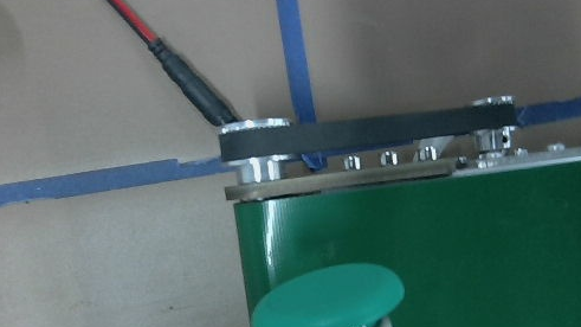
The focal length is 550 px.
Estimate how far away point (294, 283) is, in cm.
15.6
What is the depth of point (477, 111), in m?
0.220
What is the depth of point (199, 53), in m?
0.252
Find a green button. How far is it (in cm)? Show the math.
Location: (334, 302)
Edges: (253, 315), (404, 293)
Apparent size = √((404 − 253)² + (315 − 293)²) = 153 px
Actual size ≈ 4.1 cm
Depth = focal length × actual size ÷ apparent size = 550 × 4.1 ÷ 153 = 14.7 cm
